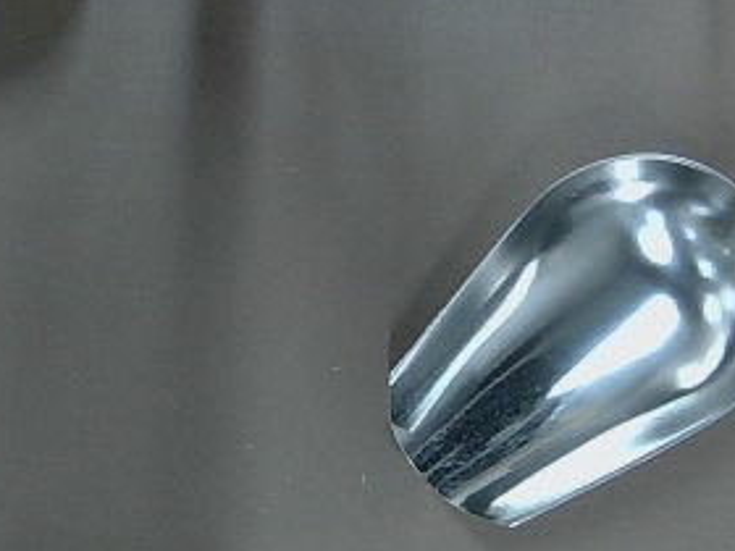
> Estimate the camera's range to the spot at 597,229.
43.1 centimeters
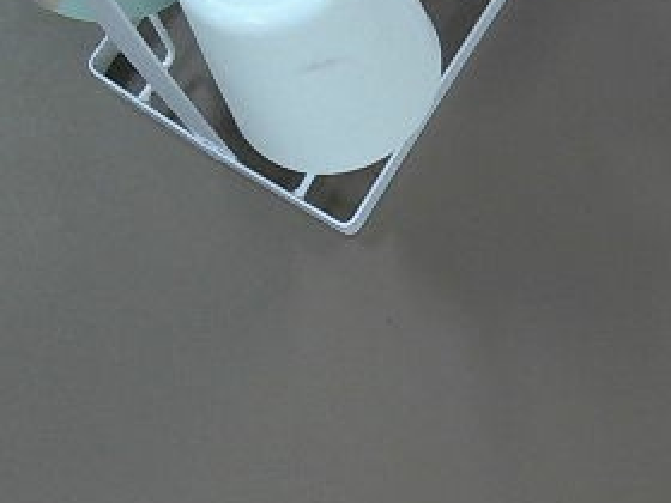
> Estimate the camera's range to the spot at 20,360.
48.1 centimeters
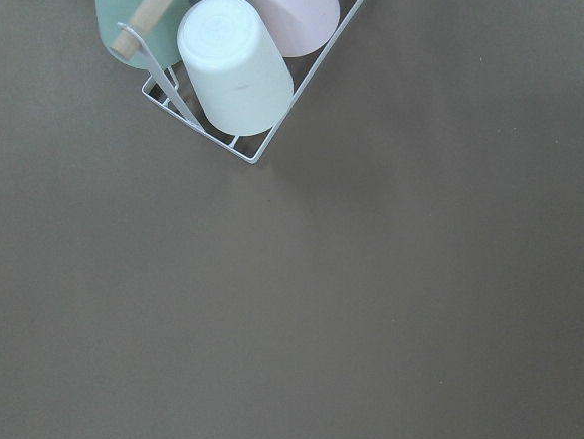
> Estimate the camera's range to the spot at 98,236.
45.8 centimeters
